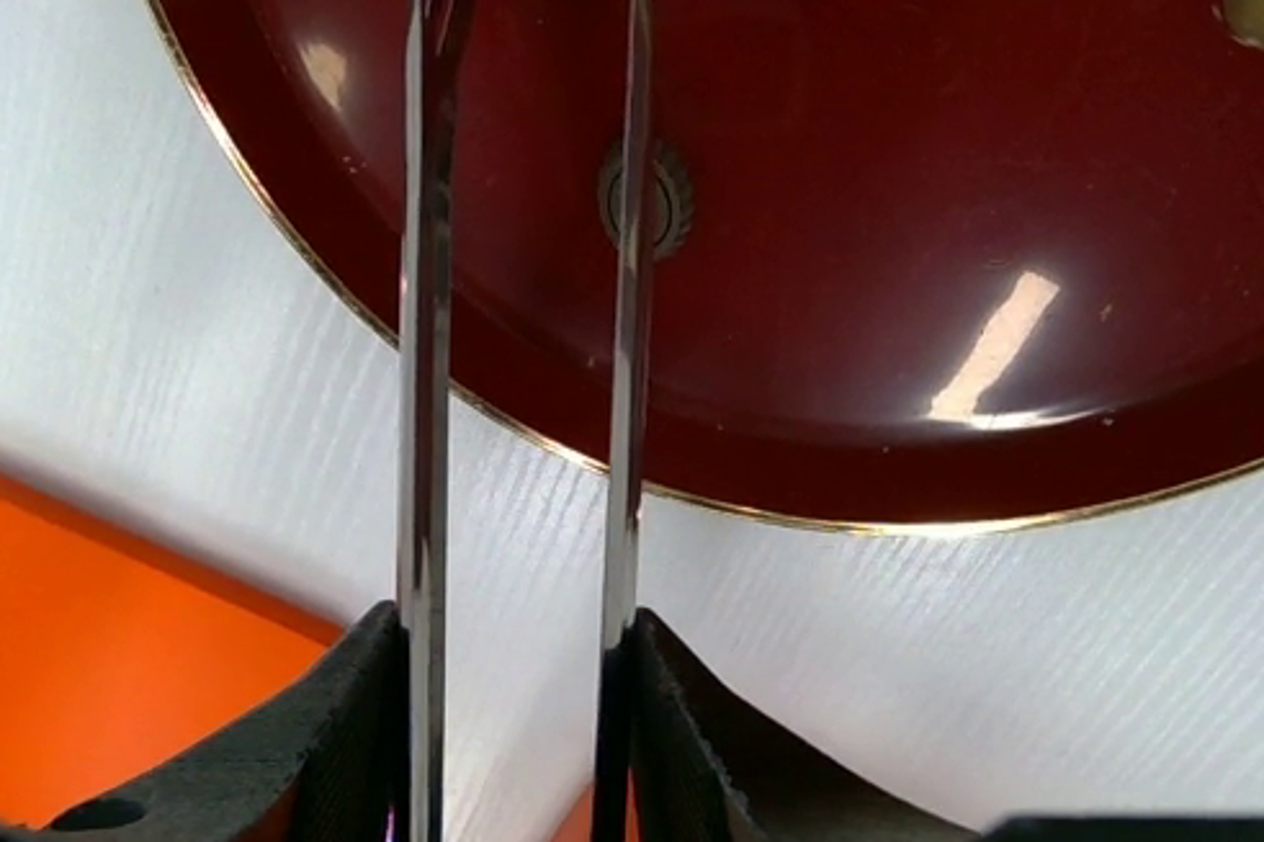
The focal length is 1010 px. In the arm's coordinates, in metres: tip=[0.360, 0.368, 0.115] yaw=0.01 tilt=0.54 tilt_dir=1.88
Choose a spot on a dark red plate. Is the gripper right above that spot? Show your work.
Dark red plate: at (1010, 266)
Spot straight below the gripper: (575, 471)
Error right in the picture: about 0.085 m
Error up in the picture: about 0.042 m
Picture right, in the arm's axes = (cos(yaw), sin(yaw)) = (cos(0.01), sin(0.01)) = (1.000, 0.010)
Picture up, in the arm's axes = (-sin(yaw), cos(yaw)) = (-0.010, 1.000)
Move = error right * picture right + error up * picture up = 0.085 * (1.000, 0.010) + 0.042 * (-0.010, 1.000) = (0.085, 0.043) m
Goal = tip + move = (0.360, 0.368) + (0.085, 0.043) = (0.445, 0.411) m
Distance to move = sqrt(0.085^2 + 0.043^2) = 0.095 m
Lined up (within 0.02 m)? 0.095 >= 0.02, so no
